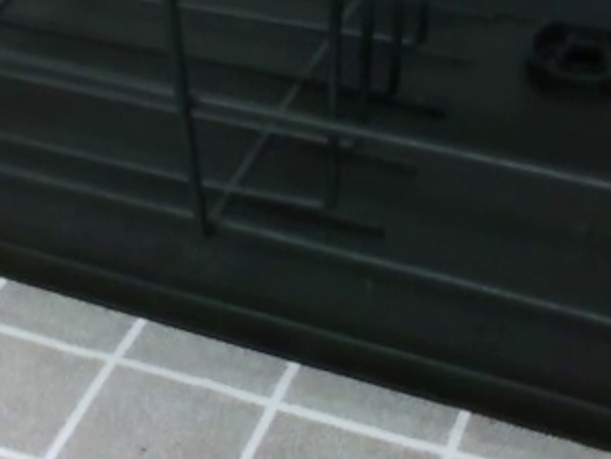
**Please tell me the depth of the point at (245, 353) as seen from the camera. Use a full sentence.**
The estimated depth of the point at (245, 353) from the camera is 0.288 metres.

**Seen from the camera, which is farther off, the point at (11, 384) or the point at (521, 109)? Use a full sentence.**
Measured from the camera, the farther of the point at (11, 384) and the point at (521, 109) is the point at (521, 109).

**For the log: distance between the point at (11, 384) and the point at (603, 21)? Reply in plain English.**
Straight-line distance, the point at (11, 384) to the point at (603, 21): 0.155 metres.

**Work out how far the point at (538, 99) is from the camera's viewpoint. Use a full sentence.**
In this image, the depth of the point at (538, 99) is roughly 0.335 metres.

**Measure how much further back the point at (339, 275) is relative to the point at (603, 21). Use a full sentence.**
The point at (339, 275) is farther from the camera than the point at (603, 21) by 0.072 metres.

**depth of the point at (216, 289)
Use a full sentence.**
Looking through the camera, the point at (216, 289) is about 0.291 metres away.

